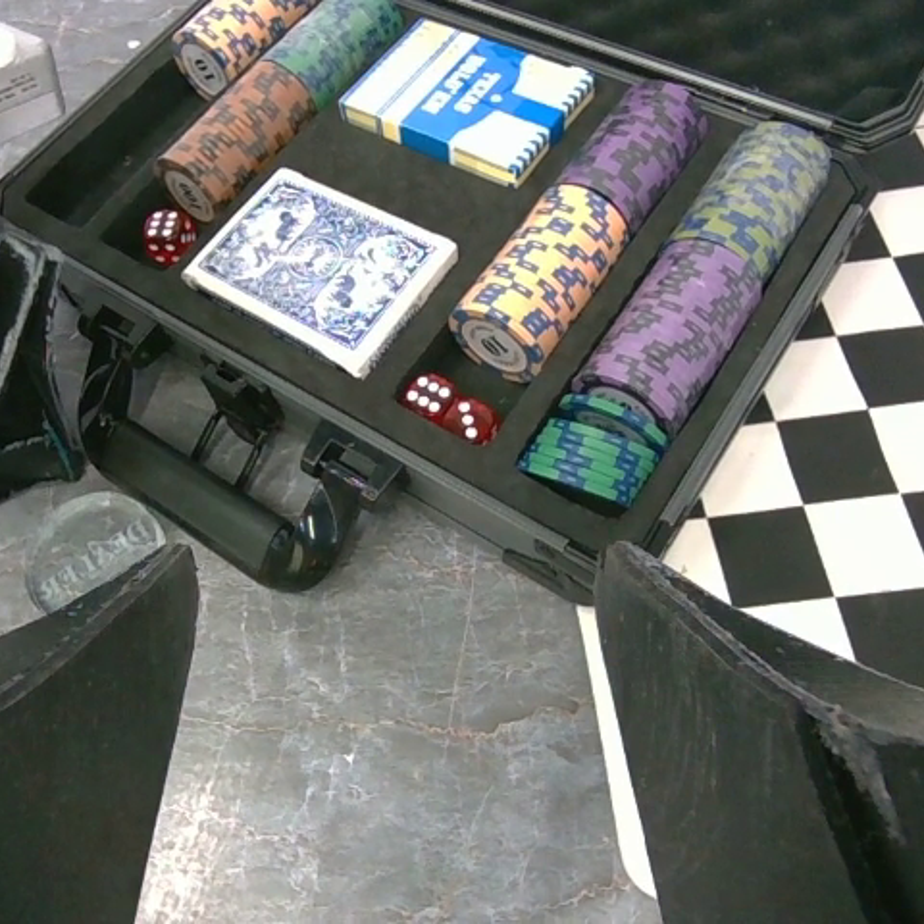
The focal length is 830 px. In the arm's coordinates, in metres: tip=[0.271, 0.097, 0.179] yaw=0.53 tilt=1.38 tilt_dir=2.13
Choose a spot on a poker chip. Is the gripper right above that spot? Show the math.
Poker chip: pixel (530, 293)
Going straight down, the gripper lands at: (455, 733)
Error right in the image ≈ 0.035 m
Error up in the image ≈ 0.136 m
Image right, in the arm's axes = (cos(yaw), sin(yaw)) = (cos(0.53), sin(0.53)) = (0.863, 0.506)
Image up, in the arm's axes = (-sin(yaw), cos(yaw)) = (-0.506, 0.863)
Move = error right * image right + error up * image up = 0.035 * (0.863, 0.506) + 0.136 * (-0.506, 0.863) = (-0.039, 0.135) m
Target = tip + move = (0.271, 0.097) + (-0.039, 0.135) = (0.232, 0.232) m
Length of the move = sqrt((-0.039)^2 + 0.135^2) = 0.141 m
Lined up (within 0.02 m)? 0.141 >= 0.02, so no
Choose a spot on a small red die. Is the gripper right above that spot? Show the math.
Small red die: pixel (166, 231)
Going straight down, the gripper lands at: (455, 733)
Error right in the image ≈ -0.114 m
Error up in the image ≈ 0.200 m
Image right, in the arm's axes = (cos(yaw), sin(yaw)) = (cos(0.53), sin(0.53)) = (0.863, 0.506)
Image up, in the arm's axes = (-sin(yaw), cos(yaw)) = (-0.506, 0.863)
Move = error right * image right + error up * image up = -0.114 * (0.863, 0.506) + 0.200 * (-0.506, 0.863) = (-0.200, 0.115) m
Target = tip + move = (0.271, 0.097) + (-0.200, 0.115) = (0.071, 0.212) m
Length of the move = sqrt((-0.200)^2 + 0.115^2) = 0.231 m
Lined up (within 0.02 m)? 0.231 >= 0.02, so no
